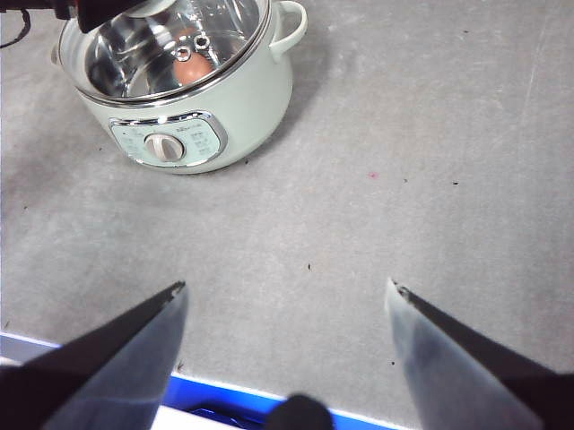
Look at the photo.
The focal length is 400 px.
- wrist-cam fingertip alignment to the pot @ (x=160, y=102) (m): left by 0.127 and up by 0.032
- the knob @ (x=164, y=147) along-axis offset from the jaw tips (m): 0.307
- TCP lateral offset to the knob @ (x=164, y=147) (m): left by 0.133
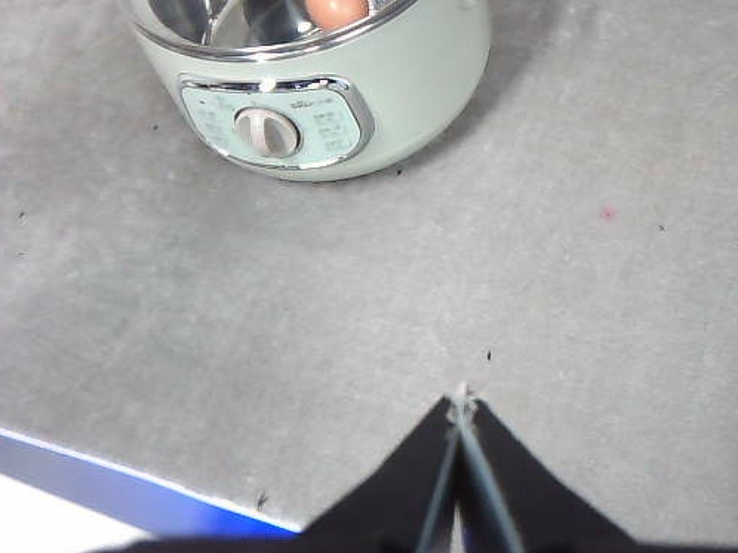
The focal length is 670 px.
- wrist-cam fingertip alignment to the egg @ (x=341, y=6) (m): left by 0.090 and up by 0.083
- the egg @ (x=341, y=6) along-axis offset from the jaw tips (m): 0.419
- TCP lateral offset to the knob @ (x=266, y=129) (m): left by 0.122
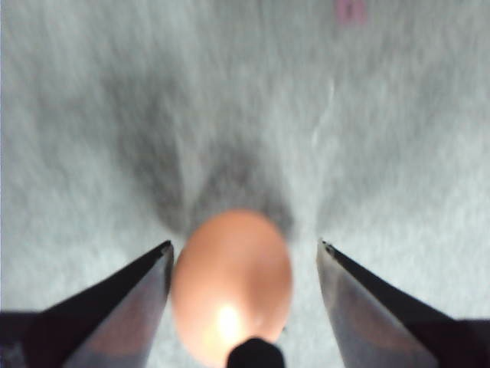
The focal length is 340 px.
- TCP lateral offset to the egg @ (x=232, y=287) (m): left by 0.006
